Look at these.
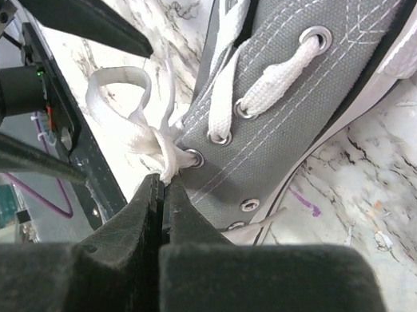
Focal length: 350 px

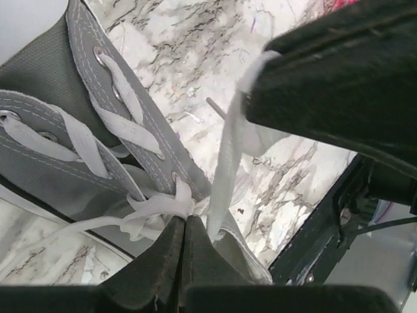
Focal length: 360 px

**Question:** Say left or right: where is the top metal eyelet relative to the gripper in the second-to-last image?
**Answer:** right

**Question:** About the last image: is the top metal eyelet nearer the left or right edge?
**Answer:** left

